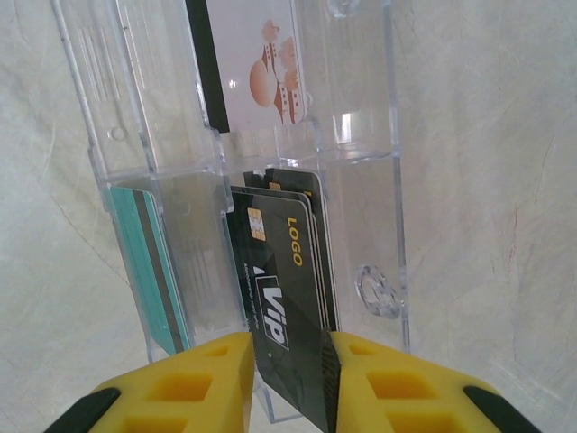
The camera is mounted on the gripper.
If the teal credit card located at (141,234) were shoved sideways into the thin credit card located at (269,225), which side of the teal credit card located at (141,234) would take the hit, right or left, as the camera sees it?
Right.
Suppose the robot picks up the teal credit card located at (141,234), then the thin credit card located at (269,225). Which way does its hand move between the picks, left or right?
Right.
